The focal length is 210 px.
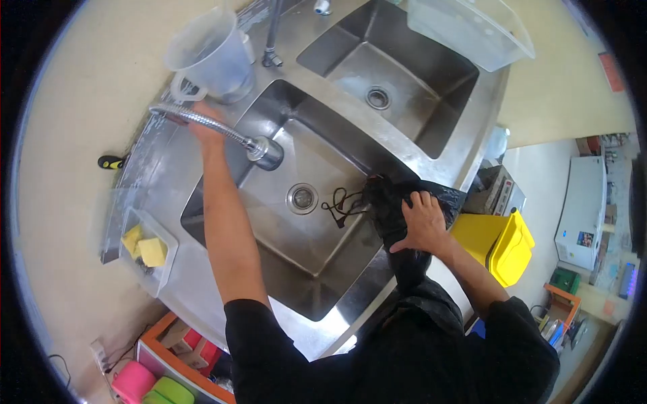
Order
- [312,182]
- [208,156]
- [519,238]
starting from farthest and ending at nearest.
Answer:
[519,238]
[312,182]
[208,156]

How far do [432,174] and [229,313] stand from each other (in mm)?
516

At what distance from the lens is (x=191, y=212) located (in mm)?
440

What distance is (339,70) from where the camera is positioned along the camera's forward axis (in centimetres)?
73.7

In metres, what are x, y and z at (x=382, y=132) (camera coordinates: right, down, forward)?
(0.126, -0.173, 0.461)

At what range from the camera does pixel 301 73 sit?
0.447 meters

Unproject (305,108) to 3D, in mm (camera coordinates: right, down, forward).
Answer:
(-94, -387, 762)

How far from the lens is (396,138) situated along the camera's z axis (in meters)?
0.463

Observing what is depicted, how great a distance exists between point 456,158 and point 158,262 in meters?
0.858

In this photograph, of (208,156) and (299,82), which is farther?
(299,82)

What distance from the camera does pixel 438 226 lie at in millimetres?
361

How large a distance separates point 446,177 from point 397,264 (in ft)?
0.841

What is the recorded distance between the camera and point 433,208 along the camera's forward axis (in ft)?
1.296

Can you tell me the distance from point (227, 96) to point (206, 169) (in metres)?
0.205

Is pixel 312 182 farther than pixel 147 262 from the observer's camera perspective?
Yes

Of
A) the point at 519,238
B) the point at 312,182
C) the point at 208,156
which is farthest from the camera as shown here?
the point at 519,238

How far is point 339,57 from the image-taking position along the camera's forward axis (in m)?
0.730

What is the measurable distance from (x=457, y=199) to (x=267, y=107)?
0.687 m

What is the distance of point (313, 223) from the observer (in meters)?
0.782

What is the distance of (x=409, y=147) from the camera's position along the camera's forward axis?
0.469 metres

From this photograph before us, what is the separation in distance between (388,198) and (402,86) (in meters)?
0.628

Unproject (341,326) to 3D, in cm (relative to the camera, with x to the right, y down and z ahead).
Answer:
(3.1, 32.3, 48.4)

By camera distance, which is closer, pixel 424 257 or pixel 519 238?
pixel 424 257
